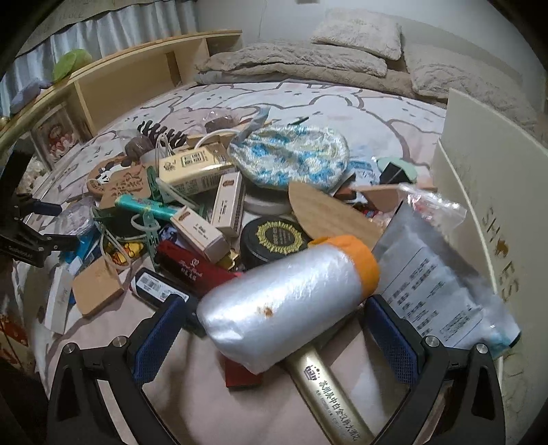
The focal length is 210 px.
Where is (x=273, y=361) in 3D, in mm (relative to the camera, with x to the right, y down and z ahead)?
(-1, 56, 82)

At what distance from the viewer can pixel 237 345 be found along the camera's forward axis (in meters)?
0.071

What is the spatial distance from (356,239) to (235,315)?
0.077 m

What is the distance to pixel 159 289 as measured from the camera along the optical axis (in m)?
0.133

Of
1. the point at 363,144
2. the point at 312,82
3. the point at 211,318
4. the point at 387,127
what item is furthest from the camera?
the point at 312,82

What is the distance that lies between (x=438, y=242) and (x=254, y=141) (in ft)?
0.601

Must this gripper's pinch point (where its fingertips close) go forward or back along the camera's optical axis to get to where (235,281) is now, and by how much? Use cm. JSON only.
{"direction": "back", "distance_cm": 4.1}

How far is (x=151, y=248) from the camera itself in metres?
0.156

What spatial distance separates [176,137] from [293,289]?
13.19 inches

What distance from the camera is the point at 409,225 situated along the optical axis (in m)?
0.099

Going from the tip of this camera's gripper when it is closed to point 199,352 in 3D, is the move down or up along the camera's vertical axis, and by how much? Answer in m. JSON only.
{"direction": "down", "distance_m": 0.036}

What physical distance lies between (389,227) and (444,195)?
11.5cm

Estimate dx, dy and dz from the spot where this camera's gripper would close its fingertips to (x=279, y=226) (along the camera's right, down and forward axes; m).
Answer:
(0.001, -0.043, 0.016)

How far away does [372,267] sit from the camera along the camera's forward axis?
9.9 centimetres

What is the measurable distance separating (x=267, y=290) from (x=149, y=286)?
0.353 ft

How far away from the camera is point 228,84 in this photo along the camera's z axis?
0.675m

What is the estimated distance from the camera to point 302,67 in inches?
23.84

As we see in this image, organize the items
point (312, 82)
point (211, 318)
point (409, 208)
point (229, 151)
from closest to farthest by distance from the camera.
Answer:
point (211, 318) → point (409, 208) → point (229, 151) → point (312, 82)

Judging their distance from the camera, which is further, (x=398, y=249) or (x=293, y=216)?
(x=293, y=216)

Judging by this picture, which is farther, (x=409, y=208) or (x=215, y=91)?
(x=215, y=91)

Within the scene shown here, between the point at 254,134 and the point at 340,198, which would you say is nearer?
the point at 340,198

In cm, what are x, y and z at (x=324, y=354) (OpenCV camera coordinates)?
(2.7, 6.7, 10.3)

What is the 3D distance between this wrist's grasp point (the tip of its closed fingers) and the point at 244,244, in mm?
37

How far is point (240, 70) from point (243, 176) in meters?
0.812

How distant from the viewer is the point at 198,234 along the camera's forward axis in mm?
144

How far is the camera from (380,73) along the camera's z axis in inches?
20.18

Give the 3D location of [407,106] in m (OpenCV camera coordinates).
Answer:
(0.356, -0.347, 0.410)
